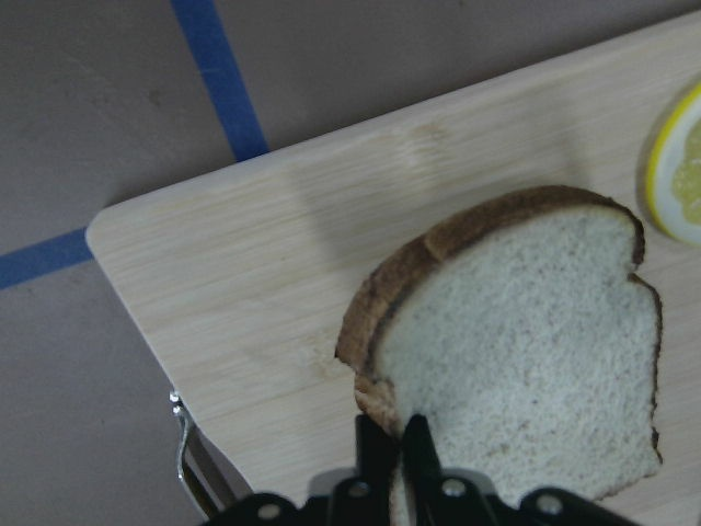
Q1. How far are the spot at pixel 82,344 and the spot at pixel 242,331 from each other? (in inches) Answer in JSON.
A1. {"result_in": 2.2}

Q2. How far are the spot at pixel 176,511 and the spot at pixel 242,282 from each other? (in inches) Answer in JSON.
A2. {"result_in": 4.8}

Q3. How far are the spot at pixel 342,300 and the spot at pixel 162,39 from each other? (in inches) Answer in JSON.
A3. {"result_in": 3.4}

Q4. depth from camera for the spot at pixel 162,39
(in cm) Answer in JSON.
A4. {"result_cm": 13.1}

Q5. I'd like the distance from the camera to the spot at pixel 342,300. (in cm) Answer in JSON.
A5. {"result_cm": 15.5}

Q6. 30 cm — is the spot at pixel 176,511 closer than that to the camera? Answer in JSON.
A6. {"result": true}

